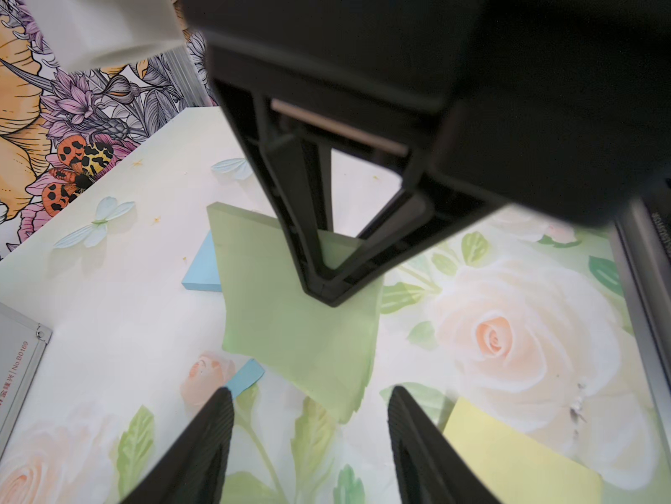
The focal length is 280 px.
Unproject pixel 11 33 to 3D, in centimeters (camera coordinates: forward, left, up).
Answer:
(36.2, 46.9, 29.6)

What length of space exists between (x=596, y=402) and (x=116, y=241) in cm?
50.4

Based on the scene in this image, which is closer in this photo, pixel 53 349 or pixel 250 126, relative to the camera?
pixel 250 126

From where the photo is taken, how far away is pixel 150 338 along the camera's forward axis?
263mm

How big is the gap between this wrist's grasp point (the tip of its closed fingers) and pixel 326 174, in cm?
7.4

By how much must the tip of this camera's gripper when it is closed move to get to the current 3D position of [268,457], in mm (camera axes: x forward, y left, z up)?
(96, 39, -83)

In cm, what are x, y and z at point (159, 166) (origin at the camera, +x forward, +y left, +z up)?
(47.6, 31.6, 14.4)

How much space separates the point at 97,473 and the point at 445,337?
277 mm

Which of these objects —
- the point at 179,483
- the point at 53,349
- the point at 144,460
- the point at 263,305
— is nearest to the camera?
the point at 179,483

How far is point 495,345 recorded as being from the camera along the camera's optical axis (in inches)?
8.61

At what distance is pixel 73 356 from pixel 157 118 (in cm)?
52.0

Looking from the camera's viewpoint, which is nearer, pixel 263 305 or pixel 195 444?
pixel 195 444

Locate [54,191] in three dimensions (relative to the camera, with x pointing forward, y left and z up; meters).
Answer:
(0.436, 0.475, 0.095)

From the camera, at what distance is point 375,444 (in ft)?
0.624

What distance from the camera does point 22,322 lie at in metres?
0.255

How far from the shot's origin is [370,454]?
18.7 cm

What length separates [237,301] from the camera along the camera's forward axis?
142mm

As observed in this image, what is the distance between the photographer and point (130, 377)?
241mm

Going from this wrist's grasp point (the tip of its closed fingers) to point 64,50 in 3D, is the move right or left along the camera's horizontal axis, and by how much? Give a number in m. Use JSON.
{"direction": "left", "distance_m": 0.071}

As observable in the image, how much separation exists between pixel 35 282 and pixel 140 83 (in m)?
0.422

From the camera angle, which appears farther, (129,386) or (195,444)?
(129,386)

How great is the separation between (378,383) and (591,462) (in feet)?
0.395

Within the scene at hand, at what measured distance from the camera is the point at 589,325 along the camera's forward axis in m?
0.220

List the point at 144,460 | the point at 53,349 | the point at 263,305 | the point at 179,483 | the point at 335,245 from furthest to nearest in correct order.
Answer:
1. the point at 53,349
2. the point at 144,460
3. the point at 263,305
4. the point at 335,245
5. the point at 179,483

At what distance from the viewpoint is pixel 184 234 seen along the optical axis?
1.150ft

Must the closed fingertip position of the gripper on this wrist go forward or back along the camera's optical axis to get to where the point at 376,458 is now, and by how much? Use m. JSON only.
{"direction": "forward", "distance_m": 0.089}

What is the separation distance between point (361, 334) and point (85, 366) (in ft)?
0.955
